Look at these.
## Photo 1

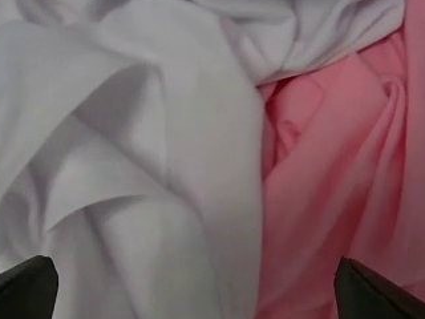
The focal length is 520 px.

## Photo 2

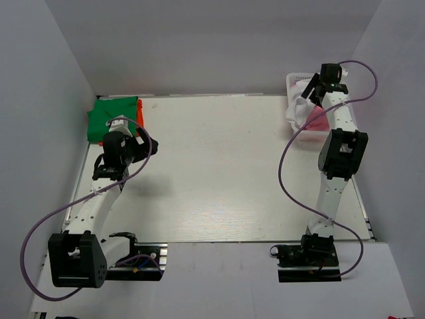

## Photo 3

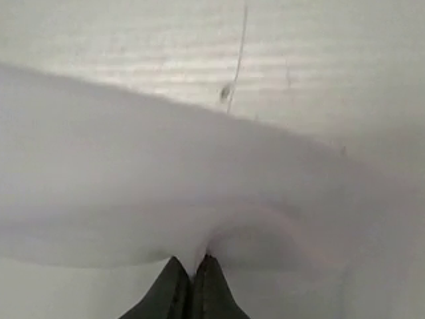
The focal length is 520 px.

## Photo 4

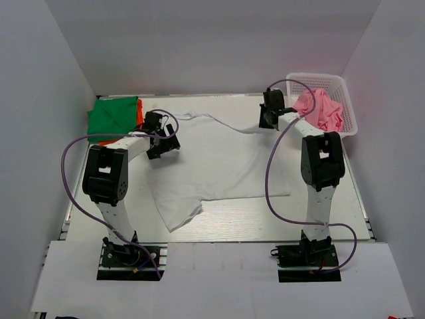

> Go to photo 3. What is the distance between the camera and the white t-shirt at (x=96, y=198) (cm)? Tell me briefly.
I'd say 19.8 centimetres.
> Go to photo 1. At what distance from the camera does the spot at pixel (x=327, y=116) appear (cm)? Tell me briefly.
Close to 21.7 centimetres.
